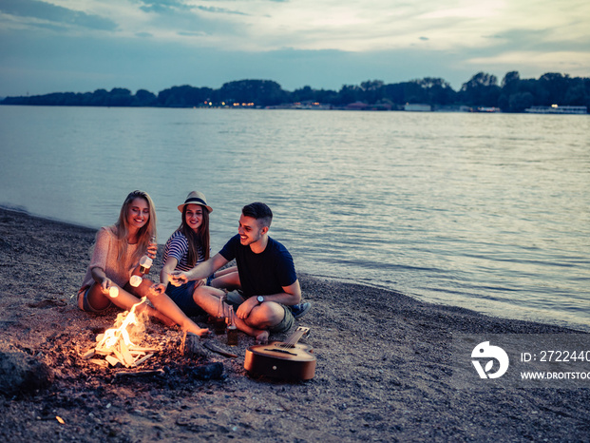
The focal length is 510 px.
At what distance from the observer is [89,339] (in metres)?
5.22

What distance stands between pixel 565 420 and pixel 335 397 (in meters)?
2.07

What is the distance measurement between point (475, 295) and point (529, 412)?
5131mm

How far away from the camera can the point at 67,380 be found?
4.24 m

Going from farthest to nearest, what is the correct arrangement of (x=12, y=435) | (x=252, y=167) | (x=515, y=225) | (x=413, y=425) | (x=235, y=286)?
(x=252, y=167) → (x=515, y=225) → (x=235, y=286) → (x=413, y=425) → (x=12, y=435)

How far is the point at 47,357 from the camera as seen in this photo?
14.7 ft

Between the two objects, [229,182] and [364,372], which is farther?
[229,182]

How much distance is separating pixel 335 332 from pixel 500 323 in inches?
111

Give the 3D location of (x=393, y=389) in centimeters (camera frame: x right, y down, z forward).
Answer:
(95, 160, 491)

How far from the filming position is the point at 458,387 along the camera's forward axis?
5142 mm

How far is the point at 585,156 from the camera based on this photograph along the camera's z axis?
42.6 m

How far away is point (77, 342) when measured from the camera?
505 centimetres

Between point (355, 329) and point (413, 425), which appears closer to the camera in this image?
point (413, 425)

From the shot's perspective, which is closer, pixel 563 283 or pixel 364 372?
pixel 364 372

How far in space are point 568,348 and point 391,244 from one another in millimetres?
6981

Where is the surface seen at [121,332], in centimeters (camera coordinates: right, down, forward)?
(-164, 104, 488)

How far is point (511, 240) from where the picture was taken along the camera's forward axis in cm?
1435

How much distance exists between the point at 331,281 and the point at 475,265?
4.01 m

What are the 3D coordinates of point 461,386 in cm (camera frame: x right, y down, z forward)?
(168, 166, 517)

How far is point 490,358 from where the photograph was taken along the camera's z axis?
240 inches

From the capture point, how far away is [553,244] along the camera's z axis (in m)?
14.0

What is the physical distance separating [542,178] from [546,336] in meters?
24.9

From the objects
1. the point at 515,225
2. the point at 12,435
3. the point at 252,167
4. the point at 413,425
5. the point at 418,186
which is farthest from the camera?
the point at 252,167
